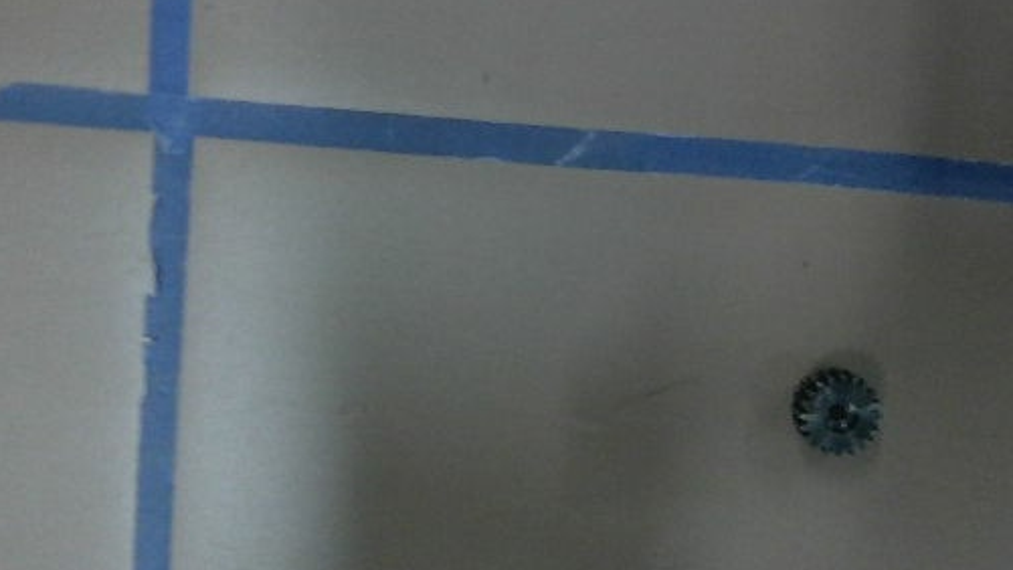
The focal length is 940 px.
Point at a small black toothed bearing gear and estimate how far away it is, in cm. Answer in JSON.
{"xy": [836, 403], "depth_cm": 24.7}
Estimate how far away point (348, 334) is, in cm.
24.7
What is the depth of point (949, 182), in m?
0.25
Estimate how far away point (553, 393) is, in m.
0.25
